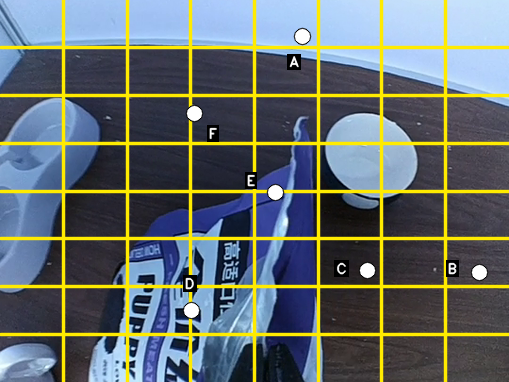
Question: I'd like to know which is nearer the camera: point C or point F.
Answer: point C

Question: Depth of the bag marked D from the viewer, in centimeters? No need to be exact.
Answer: approximately 14 cm

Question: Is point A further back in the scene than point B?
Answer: yes

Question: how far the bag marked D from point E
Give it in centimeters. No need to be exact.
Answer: approximately 7 cm

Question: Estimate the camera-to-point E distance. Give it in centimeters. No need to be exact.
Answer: approximately 13 cm

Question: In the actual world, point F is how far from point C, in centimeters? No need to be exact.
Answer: approximately 32 cm

